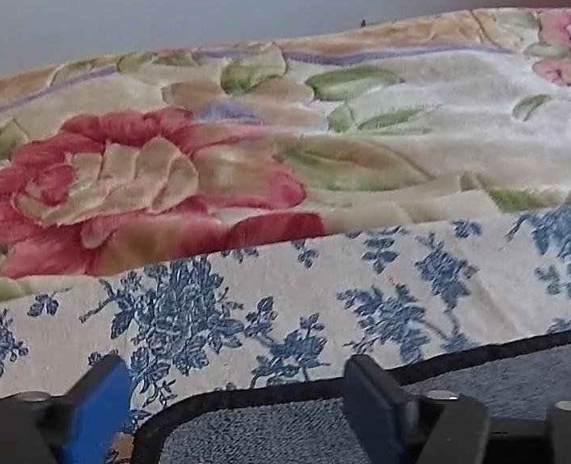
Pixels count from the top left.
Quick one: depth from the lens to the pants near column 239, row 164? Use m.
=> Not visible.
